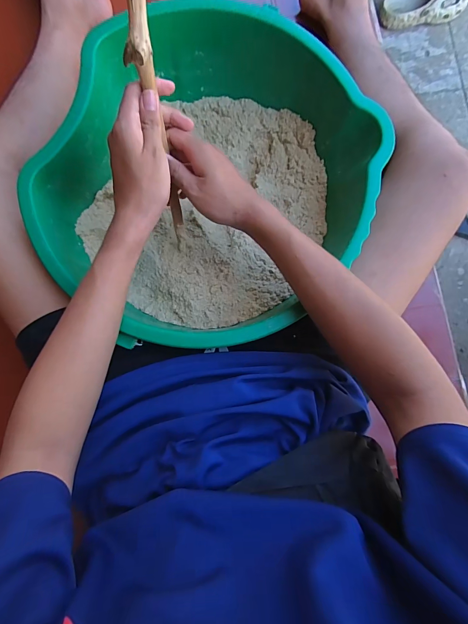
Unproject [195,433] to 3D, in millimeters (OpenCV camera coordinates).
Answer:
(-43, 134, 341)

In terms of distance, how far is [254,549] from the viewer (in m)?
0.26

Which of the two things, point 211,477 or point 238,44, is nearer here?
point 211,477

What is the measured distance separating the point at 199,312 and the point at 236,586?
30.5 centimetres

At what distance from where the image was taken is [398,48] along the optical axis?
104.7 centimetres

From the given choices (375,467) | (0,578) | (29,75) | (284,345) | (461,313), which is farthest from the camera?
(461,313)

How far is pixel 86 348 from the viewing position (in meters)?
0.32

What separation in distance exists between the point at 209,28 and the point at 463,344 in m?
0.90

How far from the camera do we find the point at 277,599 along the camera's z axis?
0.21 m

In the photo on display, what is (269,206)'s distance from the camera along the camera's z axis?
37.9 centimetres

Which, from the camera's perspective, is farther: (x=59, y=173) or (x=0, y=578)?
(x=59, y=173)

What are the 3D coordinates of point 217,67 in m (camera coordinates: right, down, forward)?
(-0.027, -0.374, 0.517)

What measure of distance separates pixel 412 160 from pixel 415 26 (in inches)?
35.99

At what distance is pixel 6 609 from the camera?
0.614 ft

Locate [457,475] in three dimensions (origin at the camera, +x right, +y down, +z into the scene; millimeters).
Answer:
(167, 123, 243)

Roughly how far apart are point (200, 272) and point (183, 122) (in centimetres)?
18.5

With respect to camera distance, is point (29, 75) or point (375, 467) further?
point (29, 75)

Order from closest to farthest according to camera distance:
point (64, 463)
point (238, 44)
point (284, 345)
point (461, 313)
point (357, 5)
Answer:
point (64, 463) < point (284, 345) < point (238, 44) < point (357, 5) < point (461, 313)

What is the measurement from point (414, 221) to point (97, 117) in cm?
44.7

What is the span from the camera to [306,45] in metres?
0.45

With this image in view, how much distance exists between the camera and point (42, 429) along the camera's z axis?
29.2cm

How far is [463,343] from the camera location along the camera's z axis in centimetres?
87.9

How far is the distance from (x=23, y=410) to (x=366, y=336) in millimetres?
343
